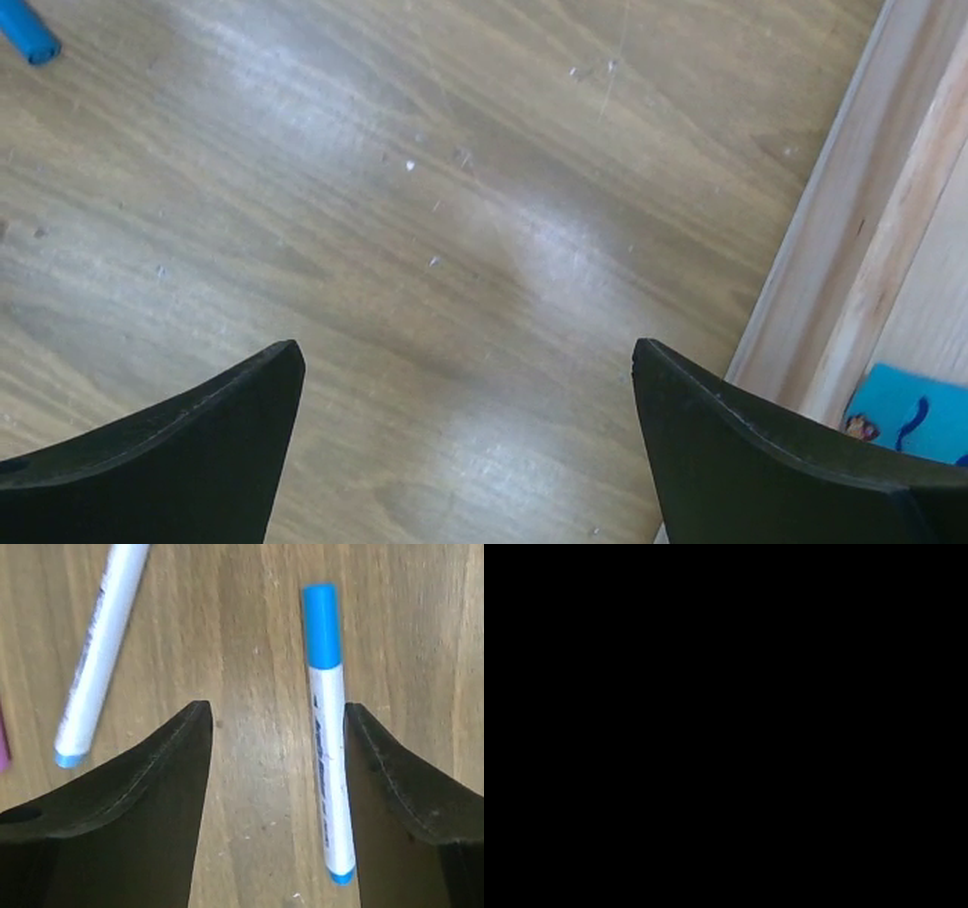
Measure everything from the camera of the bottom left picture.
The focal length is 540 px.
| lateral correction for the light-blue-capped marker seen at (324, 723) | right |
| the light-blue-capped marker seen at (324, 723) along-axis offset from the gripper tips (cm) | 2.9 |
